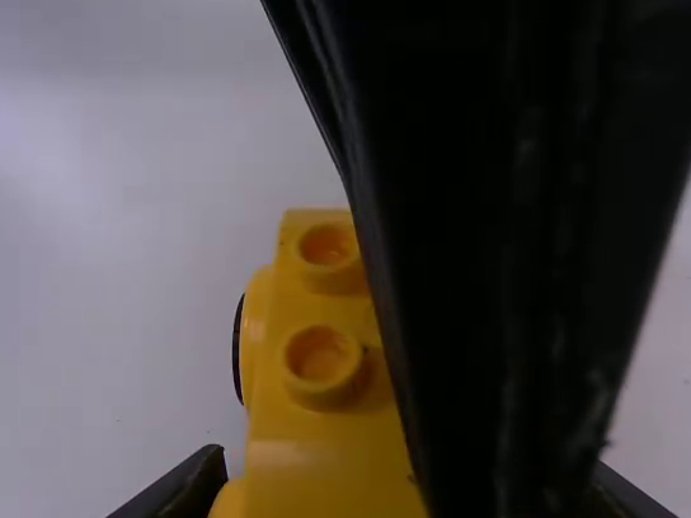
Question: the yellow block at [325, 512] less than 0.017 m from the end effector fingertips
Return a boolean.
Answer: false

